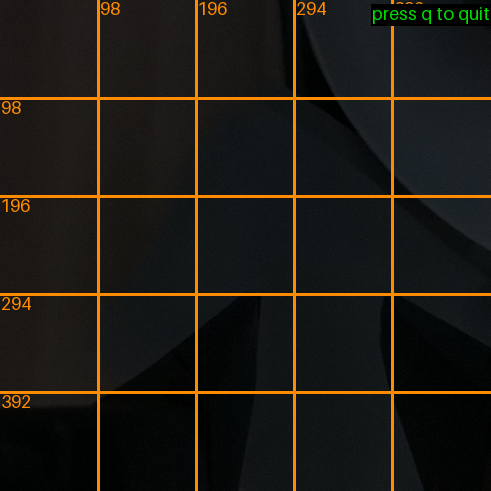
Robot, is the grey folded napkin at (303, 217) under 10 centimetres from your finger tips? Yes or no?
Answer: yes
